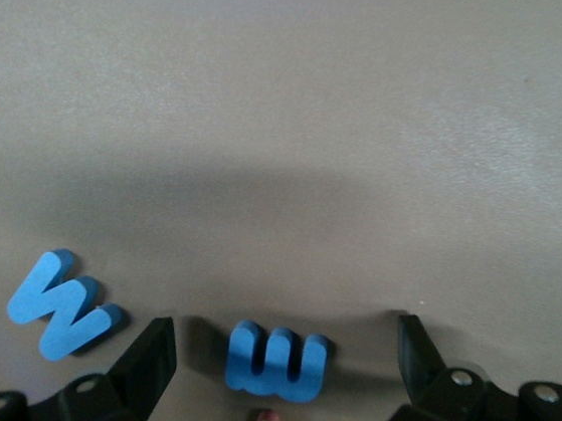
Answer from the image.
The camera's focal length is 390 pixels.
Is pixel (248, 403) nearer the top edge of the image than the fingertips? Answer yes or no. No
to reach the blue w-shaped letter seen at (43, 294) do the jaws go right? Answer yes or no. No
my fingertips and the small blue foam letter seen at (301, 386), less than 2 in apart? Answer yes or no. Yes
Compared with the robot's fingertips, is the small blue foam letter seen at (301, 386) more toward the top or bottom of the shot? Bottom
